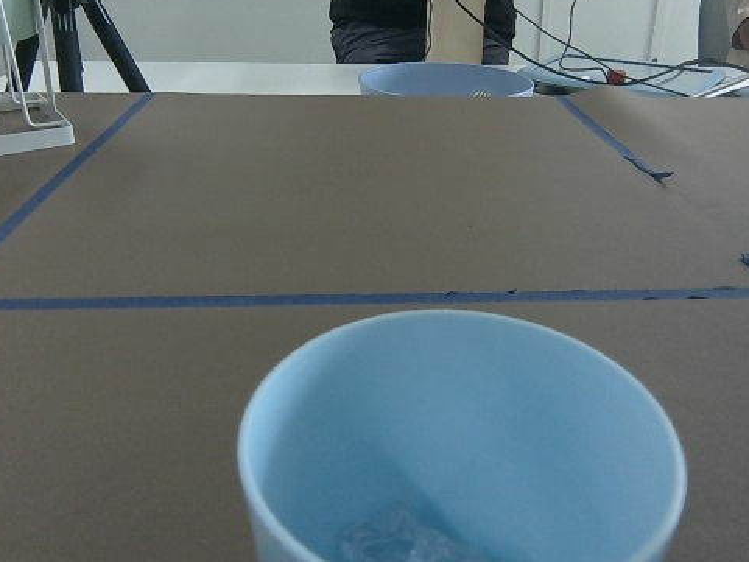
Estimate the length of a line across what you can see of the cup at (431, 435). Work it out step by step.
Physical span ≈ 8.3 cm
Endpoints: (239, 435), (676, 435)
Span in the image = 676 - 239 = 437 px
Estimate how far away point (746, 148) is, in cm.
57.7
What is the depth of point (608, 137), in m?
0.594
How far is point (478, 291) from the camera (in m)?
0.347
